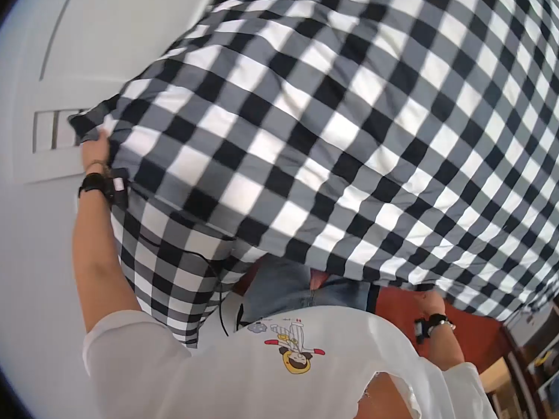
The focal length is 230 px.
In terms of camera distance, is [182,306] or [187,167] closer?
[187,167]

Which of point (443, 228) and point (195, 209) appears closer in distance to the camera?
point (195, 209)

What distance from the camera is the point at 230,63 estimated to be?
1.260ft

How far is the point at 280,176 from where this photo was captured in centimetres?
46.4

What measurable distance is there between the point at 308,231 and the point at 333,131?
217 mm

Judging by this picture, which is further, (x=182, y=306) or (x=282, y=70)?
(x=182, y=306)

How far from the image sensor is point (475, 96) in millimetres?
321

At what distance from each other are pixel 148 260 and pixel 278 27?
596 millimetres

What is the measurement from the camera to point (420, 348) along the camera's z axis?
41.8cm

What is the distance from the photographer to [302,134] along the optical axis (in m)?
0.434

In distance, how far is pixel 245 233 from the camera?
0.458m

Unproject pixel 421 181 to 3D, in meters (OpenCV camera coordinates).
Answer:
(0.327, -0.062, 0.455)

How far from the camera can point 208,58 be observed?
380 millimetres

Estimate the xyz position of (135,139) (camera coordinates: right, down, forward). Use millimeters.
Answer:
(-273, -124, 354)

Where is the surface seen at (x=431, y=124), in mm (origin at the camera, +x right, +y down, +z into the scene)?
(315, -179, 380)

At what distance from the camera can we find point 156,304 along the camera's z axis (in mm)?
554

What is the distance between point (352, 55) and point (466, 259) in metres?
0.645

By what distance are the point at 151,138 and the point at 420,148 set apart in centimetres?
55.0

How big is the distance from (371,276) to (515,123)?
59.9cm

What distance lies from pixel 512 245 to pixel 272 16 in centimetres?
93.5

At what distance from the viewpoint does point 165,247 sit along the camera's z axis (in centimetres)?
46.4
